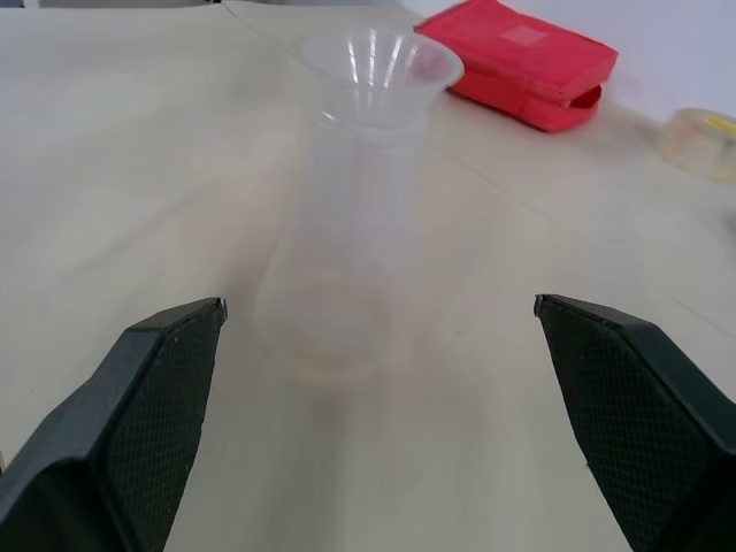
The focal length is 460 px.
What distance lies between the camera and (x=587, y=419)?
8.0 centimetres

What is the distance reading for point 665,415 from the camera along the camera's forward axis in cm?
6.2

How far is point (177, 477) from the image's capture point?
0.237 feet

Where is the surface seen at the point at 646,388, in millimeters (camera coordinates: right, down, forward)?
(42, 17, 65)

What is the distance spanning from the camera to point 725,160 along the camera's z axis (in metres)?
0.54

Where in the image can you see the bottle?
(342, 247)

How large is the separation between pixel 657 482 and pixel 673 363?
0.056 feet

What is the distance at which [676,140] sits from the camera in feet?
1.87

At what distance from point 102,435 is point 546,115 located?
23.19 inches

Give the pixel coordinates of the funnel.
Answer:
[380, 67]

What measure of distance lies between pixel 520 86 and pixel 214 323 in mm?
546

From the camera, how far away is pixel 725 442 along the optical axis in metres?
0.06

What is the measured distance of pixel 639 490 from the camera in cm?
6.6

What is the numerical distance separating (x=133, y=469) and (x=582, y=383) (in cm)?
7.4

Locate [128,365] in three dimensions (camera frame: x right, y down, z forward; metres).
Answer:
(-0.033, 0.013, 0.065)

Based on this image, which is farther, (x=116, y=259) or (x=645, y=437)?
(x=116, y=259)

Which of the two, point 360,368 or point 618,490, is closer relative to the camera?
point 618,490

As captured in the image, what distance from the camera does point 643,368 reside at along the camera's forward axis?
0.216ft

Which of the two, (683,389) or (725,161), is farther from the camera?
(725,161)
